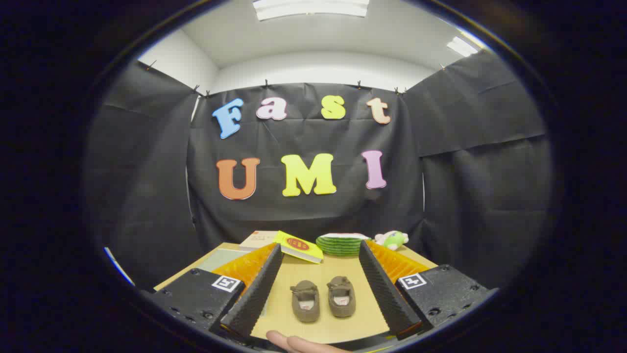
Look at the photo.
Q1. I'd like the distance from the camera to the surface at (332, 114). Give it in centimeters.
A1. 111.7 centimeters.

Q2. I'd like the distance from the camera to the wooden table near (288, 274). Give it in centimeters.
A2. 58.6 centimeters.

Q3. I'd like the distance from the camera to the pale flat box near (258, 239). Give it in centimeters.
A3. 77.6 centimeters.

